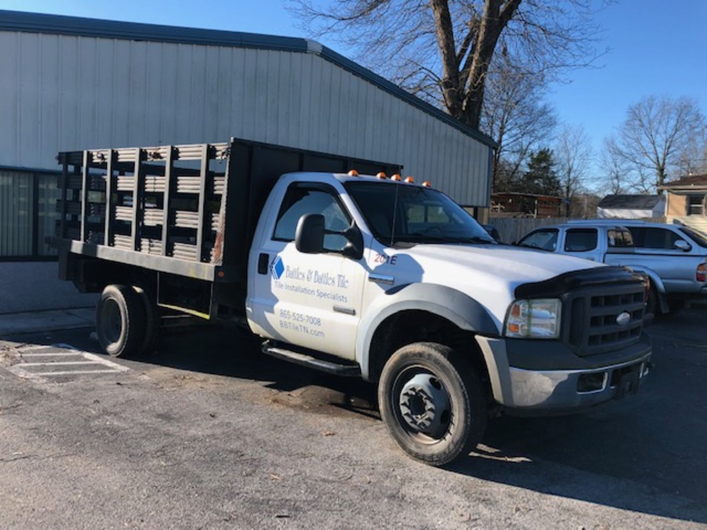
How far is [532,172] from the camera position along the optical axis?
5625 cm

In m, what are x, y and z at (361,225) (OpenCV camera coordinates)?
(0.07, -0.33, 4.98)

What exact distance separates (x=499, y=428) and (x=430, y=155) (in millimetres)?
11521

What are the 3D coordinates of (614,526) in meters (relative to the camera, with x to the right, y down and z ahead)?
(1.54, 1.54, 3.54)

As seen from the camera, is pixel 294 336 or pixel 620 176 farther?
pixel 620 176

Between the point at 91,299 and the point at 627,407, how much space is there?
29.1ft

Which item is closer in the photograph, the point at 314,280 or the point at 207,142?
the point at 314,280

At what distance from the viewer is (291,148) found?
6137 millimetres

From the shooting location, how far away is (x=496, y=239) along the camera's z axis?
6.12 meters

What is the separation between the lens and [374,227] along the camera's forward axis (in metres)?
4.99

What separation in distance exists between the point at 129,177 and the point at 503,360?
507 cm

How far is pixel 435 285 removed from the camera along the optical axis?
14.3 ft

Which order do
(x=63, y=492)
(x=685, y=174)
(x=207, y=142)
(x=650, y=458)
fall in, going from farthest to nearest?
(x=685, y=174)
(x=207, y=142)
(x=650, y=458)
(x=63, y=492)

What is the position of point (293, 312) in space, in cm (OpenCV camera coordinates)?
(-53, 42, 532)

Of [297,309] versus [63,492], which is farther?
[297,309]

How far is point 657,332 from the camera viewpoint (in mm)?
10055

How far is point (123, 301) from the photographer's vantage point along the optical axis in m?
7.09

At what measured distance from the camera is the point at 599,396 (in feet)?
13.4

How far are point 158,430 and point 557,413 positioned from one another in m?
3.08

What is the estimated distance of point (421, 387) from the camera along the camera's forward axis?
4.33 metres

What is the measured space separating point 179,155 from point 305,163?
131 centimetres

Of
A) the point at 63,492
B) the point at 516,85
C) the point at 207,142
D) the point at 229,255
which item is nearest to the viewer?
the point at 63,492

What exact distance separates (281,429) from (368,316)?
122 cm
